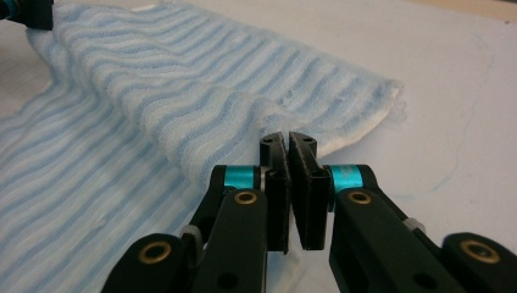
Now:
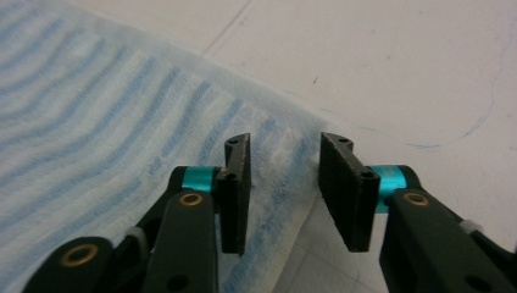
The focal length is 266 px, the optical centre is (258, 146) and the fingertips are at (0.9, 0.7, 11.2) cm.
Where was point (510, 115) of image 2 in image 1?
[471, 175]
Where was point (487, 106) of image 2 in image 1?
[452, 167]
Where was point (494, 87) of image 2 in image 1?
[458, 152]
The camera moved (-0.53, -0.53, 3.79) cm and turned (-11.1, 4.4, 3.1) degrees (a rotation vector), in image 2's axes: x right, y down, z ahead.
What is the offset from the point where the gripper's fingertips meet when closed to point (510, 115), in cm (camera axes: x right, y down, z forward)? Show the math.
Match in image 1: (471, 175)
Lens distortion: small
Corrected for the turn = (471, 175) rotated by (11.1, -4.4, -3.1) degrees = (440, 113)
Disparity in x = 440 − 510 = -70 px
Pixels from centre = 440 − 258 = 182 px
Depth = (focal length × move right − pixels from centre × move ahead) ÷ disparity = (266 × (-0.53) − 182 × 3.79) ÷ (-70) = (-140.98 − 689.78) ÷ (-70) = -830.76 ÷ (-70) = 11.9 cm
Right of the camera = (x − centre x) × depth ÷ focal length = (510 − 258) × 11.9 ÷ 266 = 11.3 cm
Down from the camera = (y − centre y) × depth ÷ focal length = (115 − 146) × 11.9 ÷ 266 = -1.4 cm
From the fingertips = (right, down, depth) − fingertips = (11.3, -1.4, 11.9) − (0.9, 0.7, 11.2) = (10.4, -2.1, 0.7) cm
Between the fingers? no
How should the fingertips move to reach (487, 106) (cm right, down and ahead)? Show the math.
Match in image 1: (452, 167)
Lens distortion: small
Corrected for the turn = (452, 167) rotated by (11.1, -4.4, -3.1) degrees = (423, 106)
Disparity in x = 423 − 487 = -64 px
Pixels from centre = 423 − 258 = 165 px
Depth = (focal length × move right − pixels from centre × move ahead) ÷ disparity = (266 × (-0.53) − 165 × 3.79) ÷ (-64) = (-140.98 − 625.35) ÷ (-64) = -766.33 ÷ (-64) = 12.0 cm
Right of the camera = (x − centre x) × depth ÷ focal length = (487 − 258) × 12.0 ÷ 266 = 10.3 cm
Down from the camera = (y − centre y) × depth ÷ focal length = (106 − 146) × 12.0 ÷ 266 = -1.8 cm
From the fingertips = (right, down, depth) − fingertips = (10.3, -1.8, 12.0) − (0.9, 0.7, 11.2) = (9.4, -2.5, 0.8) cm
Between the fingers? no
